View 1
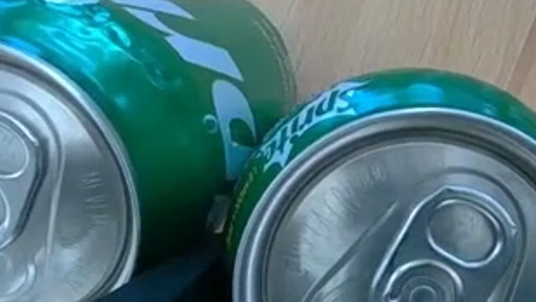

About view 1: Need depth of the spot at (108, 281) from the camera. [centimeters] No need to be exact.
Maybe 9 cm.
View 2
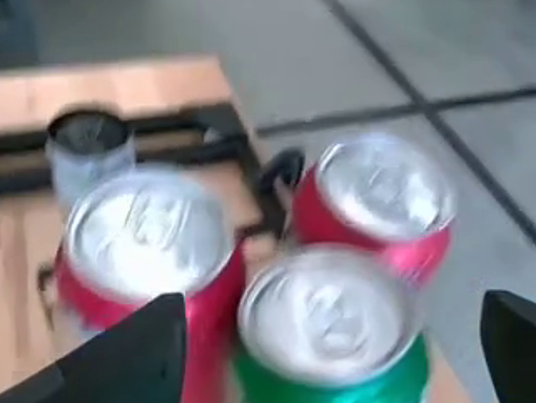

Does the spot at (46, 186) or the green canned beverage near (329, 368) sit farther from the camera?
The spot at (46, 186) is the farther one.
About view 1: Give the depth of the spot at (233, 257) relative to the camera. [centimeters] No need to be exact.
The camera is 9 cm from the spot at (233, 257).
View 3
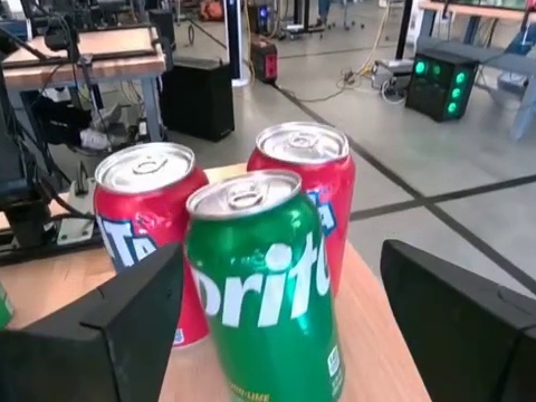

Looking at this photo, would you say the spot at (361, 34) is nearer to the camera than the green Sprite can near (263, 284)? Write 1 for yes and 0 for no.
0
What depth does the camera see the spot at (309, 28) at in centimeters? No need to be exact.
I'd estimate 560 cm.
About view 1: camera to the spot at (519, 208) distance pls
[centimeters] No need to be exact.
It's 8 cm away.
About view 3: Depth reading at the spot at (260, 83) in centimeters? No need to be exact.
Estimated at 408 cm.
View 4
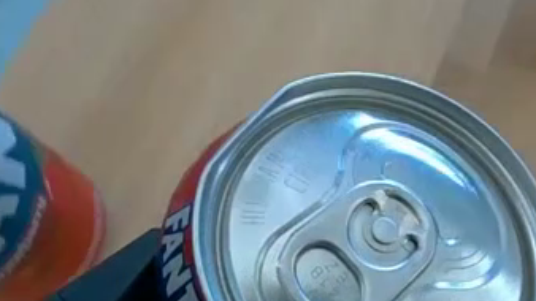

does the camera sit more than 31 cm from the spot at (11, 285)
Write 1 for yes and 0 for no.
0
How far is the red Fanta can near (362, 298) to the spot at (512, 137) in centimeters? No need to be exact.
Looks like 35 cm.
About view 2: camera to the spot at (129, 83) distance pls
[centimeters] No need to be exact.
Its depth is about 64 cm.
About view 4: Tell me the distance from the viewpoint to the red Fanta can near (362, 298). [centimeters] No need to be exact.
Somewhere near 7 cm.
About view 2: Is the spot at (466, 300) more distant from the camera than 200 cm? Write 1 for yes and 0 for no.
0
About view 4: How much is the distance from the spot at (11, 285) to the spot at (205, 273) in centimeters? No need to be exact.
Estimated: 12 cm.
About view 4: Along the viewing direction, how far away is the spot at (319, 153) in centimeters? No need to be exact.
Somewhere near 8 cm.
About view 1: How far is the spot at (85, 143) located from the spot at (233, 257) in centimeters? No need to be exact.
roughly 3 cm
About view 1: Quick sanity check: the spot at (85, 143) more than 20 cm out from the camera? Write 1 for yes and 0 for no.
0
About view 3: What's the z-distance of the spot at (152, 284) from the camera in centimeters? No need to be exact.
The depth is 8 cm.
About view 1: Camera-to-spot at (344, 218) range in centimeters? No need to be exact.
About 8 cm.
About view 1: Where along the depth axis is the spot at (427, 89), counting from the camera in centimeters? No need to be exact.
The depth is 8 cm.
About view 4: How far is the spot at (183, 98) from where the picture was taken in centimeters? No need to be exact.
25 cm, roughly.
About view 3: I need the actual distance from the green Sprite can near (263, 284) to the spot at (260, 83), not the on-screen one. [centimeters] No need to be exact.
I'd say 416 cm.
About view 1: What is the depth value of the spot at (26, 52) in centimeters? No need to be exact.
Approximately 9 cm.
